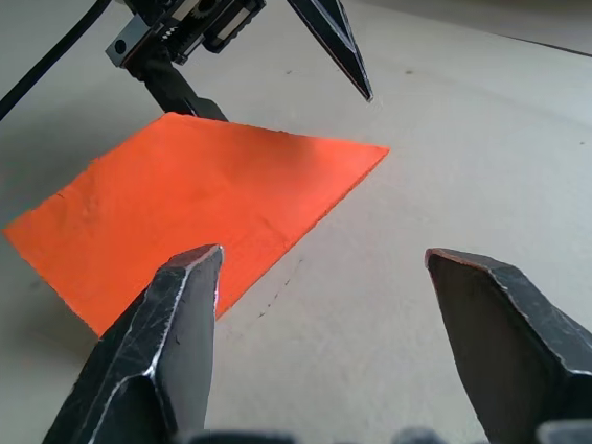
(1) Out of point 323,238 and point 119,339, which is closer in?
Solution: point 119,339
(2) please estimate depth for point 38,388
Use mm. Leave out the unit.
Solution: 160
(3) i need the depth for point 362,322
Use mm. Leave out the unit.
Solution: 157
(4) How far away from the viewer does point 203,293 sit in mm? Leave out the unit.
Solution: 86
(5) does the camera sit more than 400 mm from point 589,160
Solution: no
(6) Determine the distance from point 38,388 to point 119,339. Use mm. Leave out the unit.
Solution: 128
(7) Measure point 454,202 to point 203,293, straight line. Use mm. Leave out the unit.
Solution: 133
